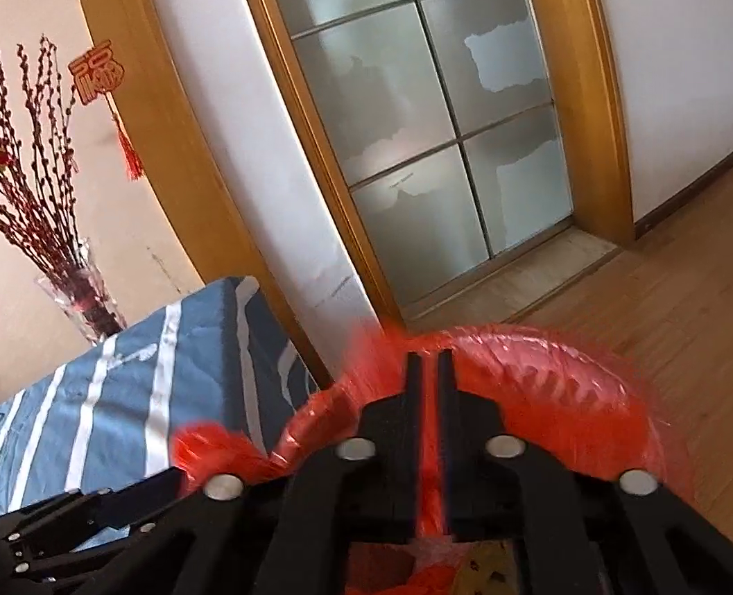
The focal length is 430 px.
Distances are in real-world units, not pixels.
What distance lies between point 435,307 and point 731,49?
1.887 meters

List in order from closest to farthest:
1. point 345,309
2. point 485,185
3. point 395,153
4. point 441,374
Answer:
1. point 441,374
2. point 345,309
3. point 395,153
4. point 485,185

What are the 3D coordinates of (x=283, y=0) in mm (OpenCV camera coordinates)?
(-271, -832, 996)

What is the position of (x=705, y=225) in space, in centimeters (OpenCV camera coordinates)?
(135.3, -26.3, 130.8)

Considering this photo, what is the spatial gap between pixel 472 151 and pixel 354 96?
46.7 centimetres

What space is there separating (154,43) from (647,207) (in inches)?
67.79

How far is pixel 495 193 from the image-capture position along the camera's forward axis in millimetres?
1497

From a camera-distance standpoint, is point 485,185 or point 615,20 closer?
point 615,20

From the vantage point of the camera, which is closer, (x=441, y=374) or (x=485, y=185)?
(x=441, y=374)

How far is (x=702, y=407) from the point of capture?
0.818 meters

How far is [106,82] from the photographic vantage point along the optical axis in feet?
1.275

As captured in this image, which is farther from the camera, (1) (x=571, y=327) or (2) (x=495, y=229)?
(2) (x=495, y=229)

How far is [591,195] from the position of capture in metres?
1.460

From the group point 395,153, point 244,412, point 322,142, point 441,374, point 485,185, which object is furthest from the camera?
point 485,185

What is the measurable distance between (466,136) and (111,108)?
110.8 centimetres

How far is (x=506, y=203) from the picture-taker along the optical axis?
1532 millimetres

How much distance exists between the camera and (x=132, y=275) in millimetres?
940

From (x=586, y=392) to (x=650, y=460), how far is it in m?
0.088

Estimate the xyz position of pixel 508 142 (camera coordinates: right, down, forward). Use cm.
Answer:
(50.7, -56.0, 141.7)

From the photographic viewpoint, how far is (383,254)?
4.814 ft

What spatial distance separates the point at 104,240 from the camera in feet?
2.890

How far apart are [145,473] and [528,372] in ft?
1.124

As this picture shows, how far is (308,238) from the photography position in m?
1.047
